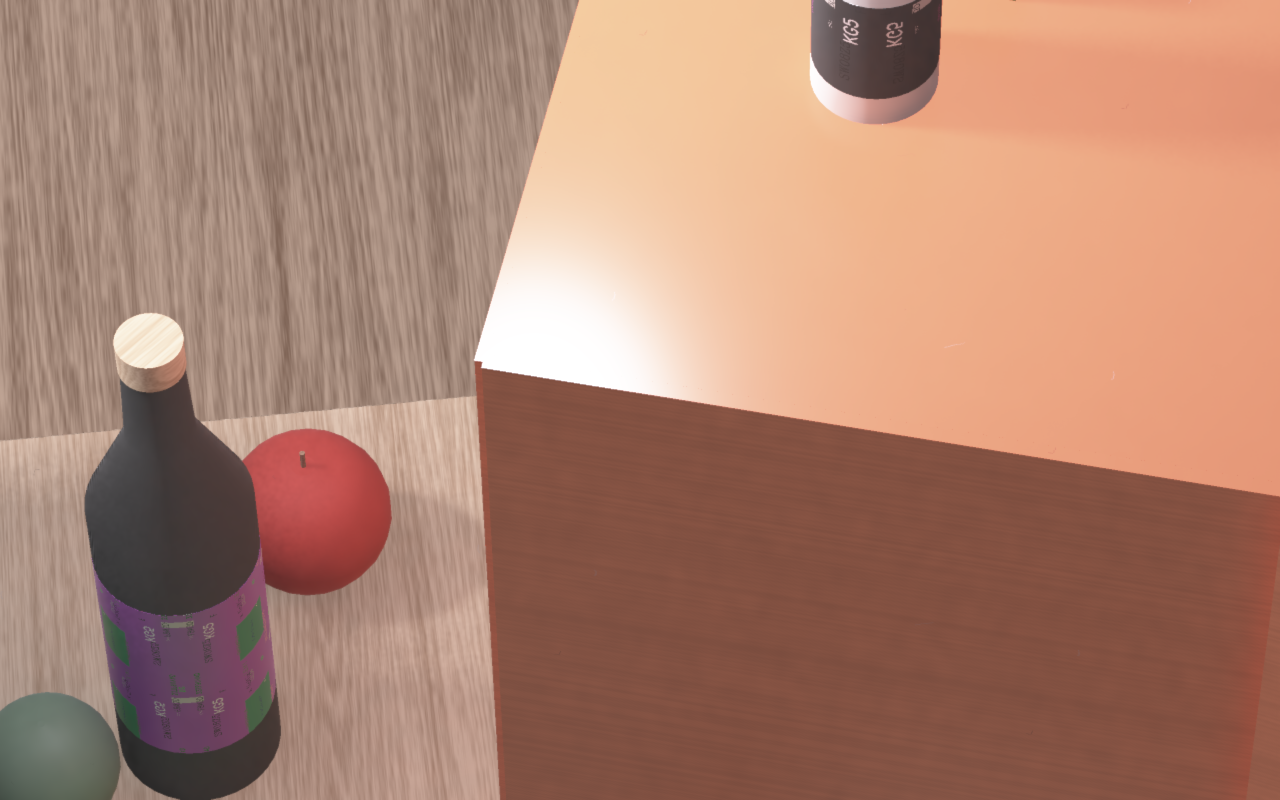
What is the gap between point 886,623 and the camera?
216.6cm

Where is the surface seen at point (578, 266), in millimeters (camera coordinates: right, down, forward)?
(-23, -50, 2120)

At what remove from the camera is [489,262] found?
12.736 ft

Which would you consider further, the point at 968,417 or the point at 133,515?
the point at 133,515

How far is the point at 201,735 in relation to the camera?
259.8 centimetres

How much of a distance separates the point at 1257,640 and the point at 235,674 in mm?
614

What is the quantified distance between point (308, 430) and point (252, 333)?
1.162 meters

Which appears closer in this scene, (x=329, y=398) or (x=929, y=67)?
(x=929, y=67)

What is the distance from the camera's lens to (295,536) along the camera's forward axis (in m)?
2.658

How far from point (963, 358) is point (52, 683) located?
0.728 m

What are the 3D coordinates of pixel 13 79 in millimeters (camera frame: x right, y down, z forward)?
(-442, -226, 3988)

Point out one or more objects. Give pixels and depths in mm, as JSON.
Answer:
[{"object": "bottle", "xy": [180, 583], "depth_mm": 2503}]

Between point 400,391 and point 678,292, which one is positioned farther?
point 400,391

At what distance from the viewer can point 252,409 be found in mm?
3807

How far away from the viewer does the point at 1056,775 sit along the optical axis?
2.223 m

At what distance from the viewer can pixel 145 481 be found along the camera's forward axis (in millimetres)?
2472

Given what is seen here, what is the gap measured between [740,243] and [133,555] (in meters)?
0.468

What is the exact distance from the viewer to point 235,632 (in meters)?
2.550
